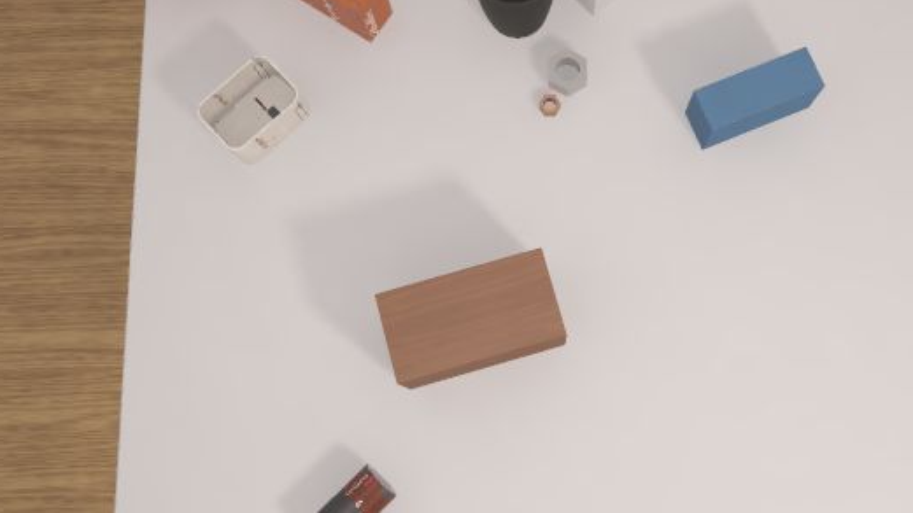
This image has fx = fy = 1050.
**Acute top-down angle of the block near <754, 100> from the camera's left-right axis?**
~21 degrees.

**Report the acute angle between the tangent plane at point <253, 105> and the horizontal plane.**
~1 degree.

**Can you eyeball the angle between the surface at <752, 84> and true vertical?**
~90 degrees.

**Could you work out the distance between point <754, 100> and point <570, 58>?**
~15.6 cm.

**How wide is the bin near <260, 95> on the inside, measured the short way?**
~4.9 cm.

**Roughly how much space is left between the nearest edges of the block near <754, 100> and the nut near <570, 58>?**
~8.5 cm.

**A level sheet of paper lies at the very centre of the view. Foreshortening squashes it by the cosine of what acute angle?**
~11 degrees.

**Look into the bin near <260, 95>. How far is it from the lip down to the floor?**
~4.1 cm.

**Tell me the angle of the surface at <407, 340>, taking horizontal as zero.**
~0 degrees.

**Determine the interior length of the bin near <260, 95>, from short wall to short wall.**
~6.8 cm.

